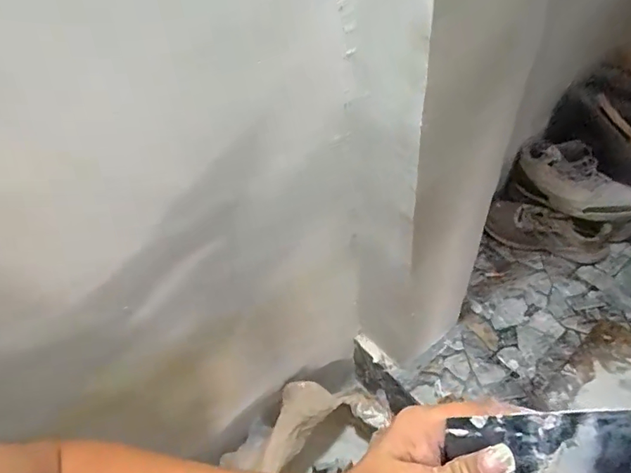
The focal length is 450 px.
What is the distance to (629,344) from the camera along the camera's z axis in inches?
38.88

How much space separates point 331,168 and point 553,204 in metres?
0.70

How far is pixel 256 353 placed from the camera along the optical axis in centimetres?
82.8

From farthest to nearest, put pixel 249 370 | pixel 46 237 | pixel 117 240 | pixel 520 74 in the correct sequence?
pixel 249 370 → pixel 520 74 → pixel 117 240 → pixel 46 237

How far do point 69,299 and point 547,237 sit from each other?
1034 mm

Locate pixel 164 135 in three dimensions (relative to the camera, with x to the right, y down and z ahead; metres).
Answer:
(-0.141, -0.094, 0.421)

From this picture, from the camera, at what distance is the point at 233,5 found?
1.199 ft

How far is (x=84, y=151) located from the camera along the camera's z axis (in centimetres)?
37.8

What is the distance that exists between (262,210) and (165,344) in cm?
22.6

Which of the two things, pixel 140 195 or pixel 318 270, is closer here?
pixel 140 195

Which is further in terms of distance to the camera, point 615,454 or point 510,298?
point 510,298

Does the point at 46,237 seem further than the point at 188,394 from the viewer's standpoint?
No

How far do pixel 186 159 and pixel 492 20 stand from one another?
1.115 ft

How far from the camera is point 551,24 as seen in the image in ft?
3.60

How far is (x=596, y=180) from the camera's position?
3.435ft

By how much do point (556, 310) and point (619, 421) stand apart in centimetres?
94.4

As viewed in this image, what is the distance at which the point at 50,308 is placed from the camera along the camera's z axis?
466 millimetres

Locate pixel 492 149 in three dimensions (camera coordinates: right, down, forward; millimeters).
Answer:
(247, -122, 636)

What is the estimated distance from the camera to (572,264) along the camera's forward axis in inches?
44.19

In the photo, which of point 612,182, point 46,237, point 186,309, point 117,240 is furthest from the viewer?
point 612,182

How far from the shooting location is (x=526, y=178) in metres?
1.09

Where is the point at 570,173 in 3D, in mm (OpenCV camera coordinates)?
(592, -147, 1062)

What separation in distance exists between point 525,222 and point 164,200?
3.004 feet
